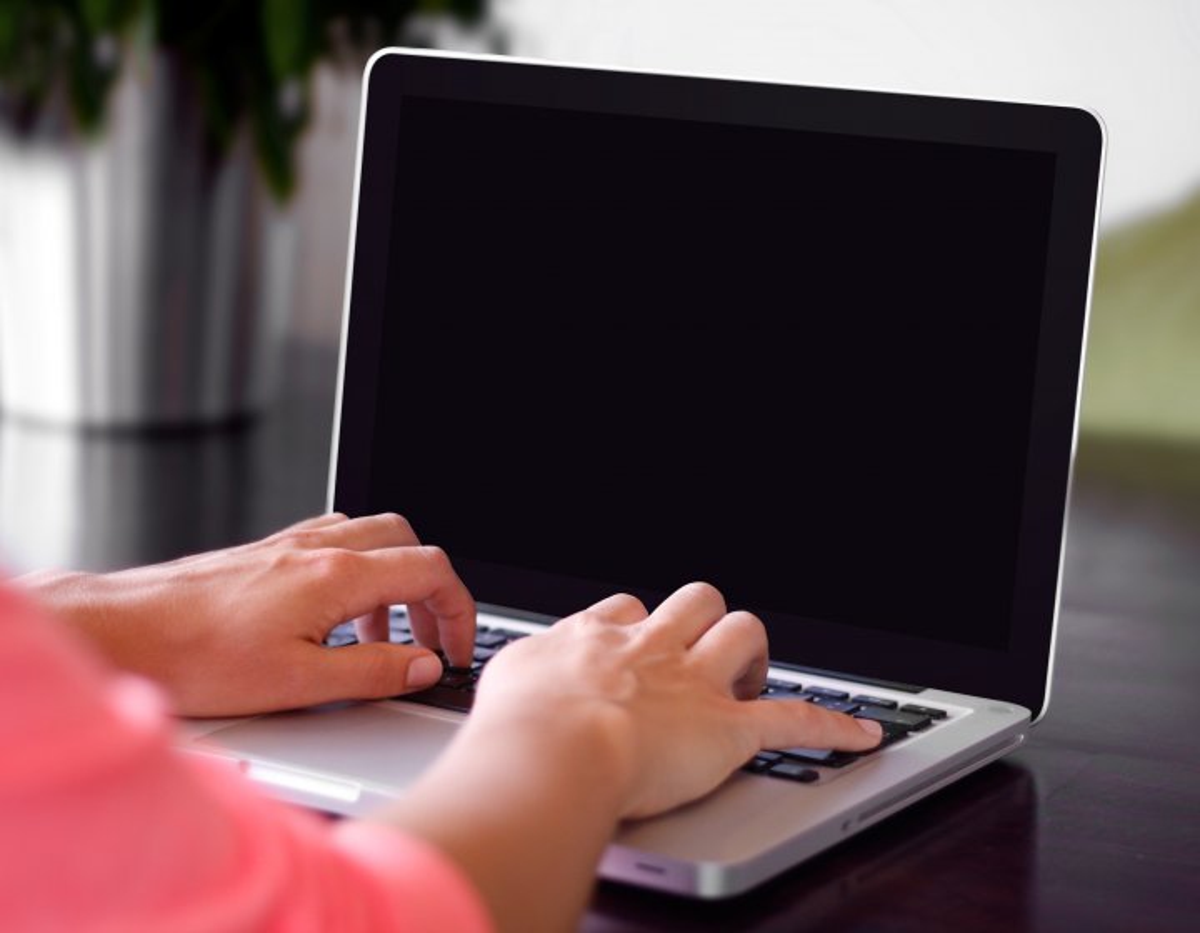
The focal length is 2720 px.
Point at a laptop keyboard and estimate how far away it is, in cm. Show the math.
Pixel: (775, 690)
Opposite edges: (325, 640), (940, 720)
Size in pixels = √((940 - 325)² + (720 - 640)²) = 620 px
Real size ≈ 23.4 cm
Depth = focal length × real size / size in pixels = 2720 × 23.4 / 620 = 102.7 cm
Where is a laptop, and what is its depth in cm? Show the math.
Pixel: (717, 410)
Opposite edges: (350, 277), (1057, 537)
Size in pixels = √((1057 - 350)² + (537 - 277)²) = 753 px
Real size ≈ 30.3 cm
Depth = focal length × real size / size in pixels = 2720 × 30.3 / 753 = 109.5 cm
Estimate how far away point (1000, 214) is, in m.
1.045
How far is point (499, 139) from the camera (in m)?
1.152
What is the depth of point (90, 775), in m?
0.642
